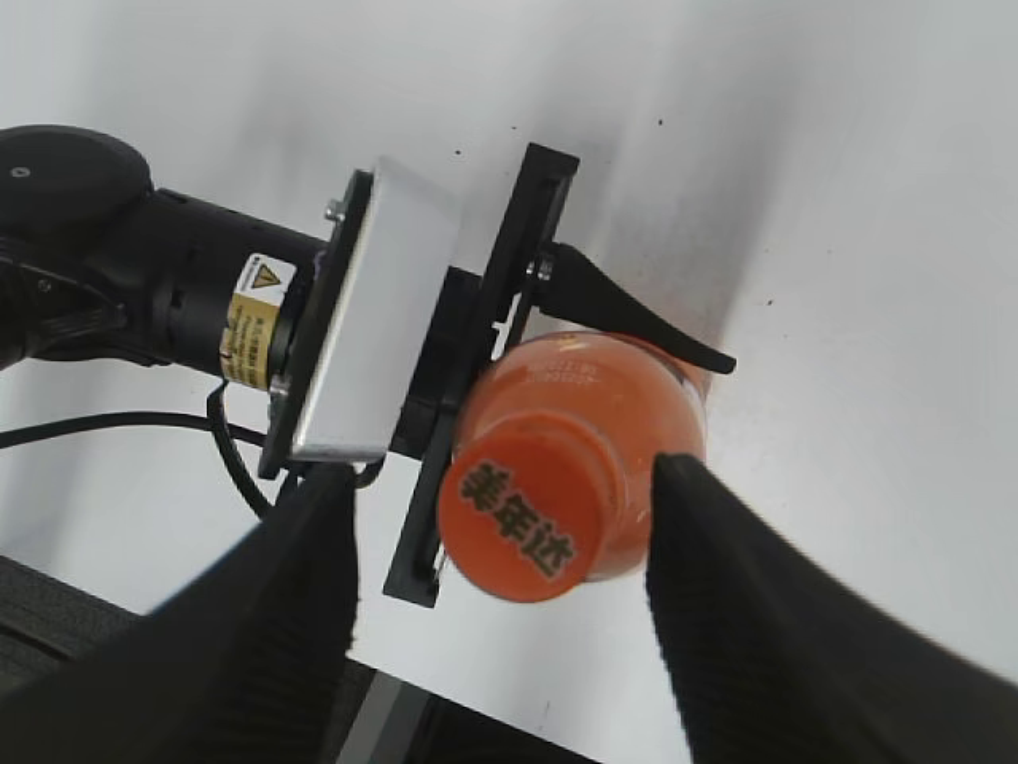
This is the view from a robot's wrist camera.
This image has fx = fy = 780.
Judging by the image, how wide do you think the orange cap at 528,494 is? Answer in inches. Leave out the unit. 1.1
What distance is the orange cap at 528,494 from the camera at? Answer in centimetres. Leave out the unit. 12.8
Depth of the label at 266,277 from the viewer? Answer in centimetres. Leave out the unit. 24.3
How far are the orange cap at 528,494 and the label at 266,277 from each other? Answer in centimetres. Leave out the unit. 14.8
